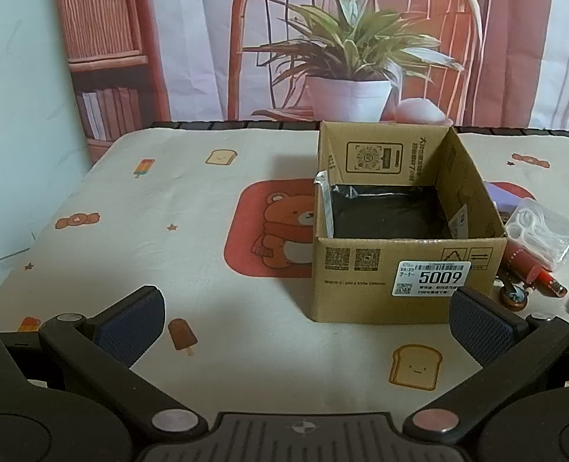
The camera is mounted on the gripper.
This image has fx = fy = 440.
Q: Where in the image do you see a cardboard box, and how far from the camera (in mm)?
A: 407,253, 321 mm
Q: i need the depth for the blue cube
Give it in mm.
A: I can't spot any blue cube.
Q: In terms of depth, which comes first from the camera: the surface at 44,159 or the surface at 562,14?
A: the surface at 562,14
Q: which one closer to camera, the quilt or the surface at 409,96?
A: I can't tell, because I don't see any quilt.
